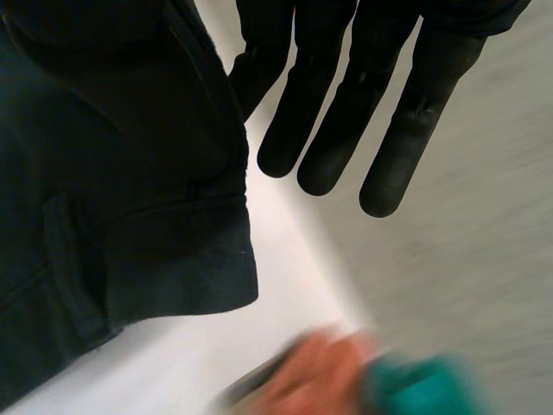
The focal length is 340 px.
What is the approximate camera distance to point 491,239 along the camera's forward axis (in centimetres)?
54.1

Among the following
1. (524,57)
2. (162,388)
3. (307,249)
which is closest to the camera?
(162,388)

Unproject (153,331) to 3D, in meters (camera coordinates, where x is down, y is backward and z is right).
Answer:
(0.120, -0.321, -0.114)

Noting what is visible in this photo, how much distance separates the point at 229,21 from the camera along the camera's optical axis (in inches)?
26.86

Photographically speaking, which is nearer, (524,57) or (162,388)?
(162,388)

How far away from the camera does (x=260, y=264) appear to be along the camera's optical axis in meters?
0.513

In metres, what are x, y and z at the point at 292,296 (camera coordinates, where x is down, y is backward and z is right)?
(0.145, -0.539, 0.030)

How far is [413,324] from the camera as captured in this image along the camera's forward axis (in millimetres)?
620

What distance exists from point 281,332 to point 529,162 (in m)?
0.443

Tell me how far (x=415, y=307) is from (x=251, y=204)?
349 mm

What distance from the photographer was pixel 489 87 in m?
0.511

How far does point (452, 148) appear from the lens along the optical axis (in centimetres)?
54.6

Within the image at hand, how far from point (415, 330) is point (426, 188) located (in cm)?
26.3

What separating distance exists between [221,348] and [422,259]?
39.2 cm

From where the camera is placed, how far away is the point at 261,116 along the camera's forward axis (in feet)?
2.253

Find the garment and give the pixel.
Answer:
[111,174]

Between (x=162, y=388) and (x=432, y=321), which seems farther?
(x=432, y=321)

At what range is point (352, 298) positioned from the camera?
66.3cm
